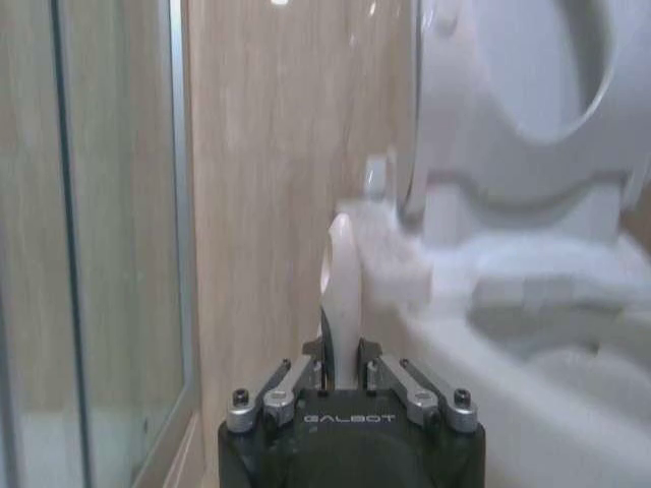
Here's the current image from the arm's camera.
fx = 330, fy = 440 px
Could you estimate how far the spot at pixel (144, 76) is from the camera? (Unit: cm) 59
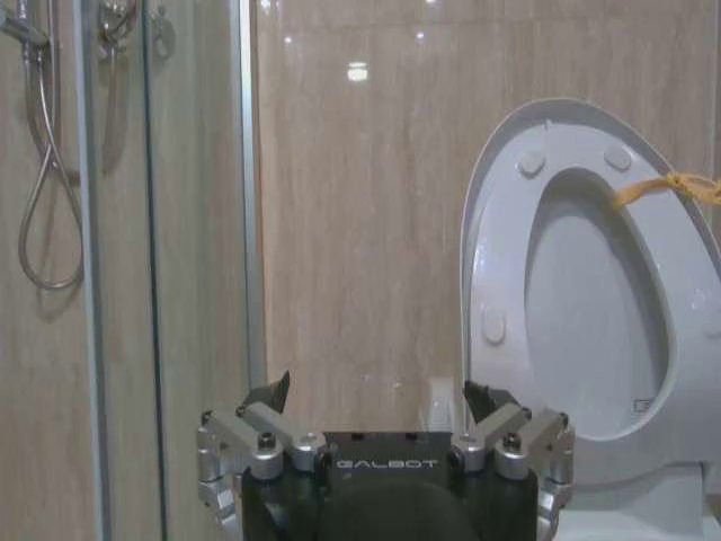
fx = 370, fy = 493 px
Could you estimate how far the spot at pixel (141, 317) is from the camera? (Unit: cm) 44
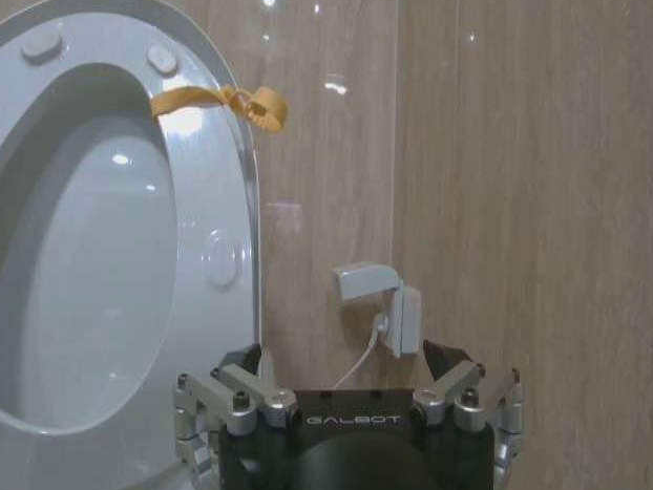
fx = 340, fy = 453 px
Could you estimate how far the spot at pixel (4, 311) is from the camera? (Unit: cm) 35
